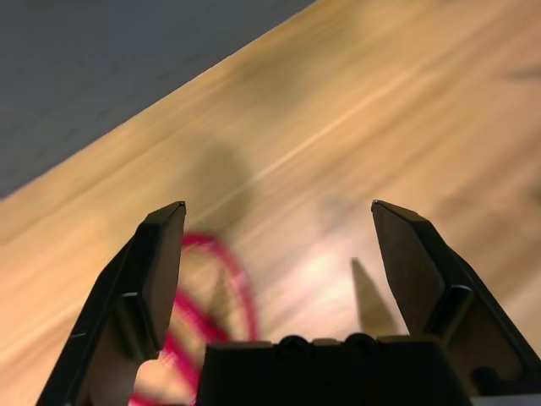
[INFO] pixel [436, 299] depth (from camera): 0.08 metres
[INFO] pixel [493, 280] depth (from camera): 0.17 metres
[INFO] pixel [493, 349] depth (from camera): 0.07 metres
[INFO] pixel [357, 320] depth (from camera): 0.17 metres
[INFO] pixel [411, 312] depth (from camera): 0.10 metres
[INFO] pixel [504, 348] depth (from camera): 0.07 metres
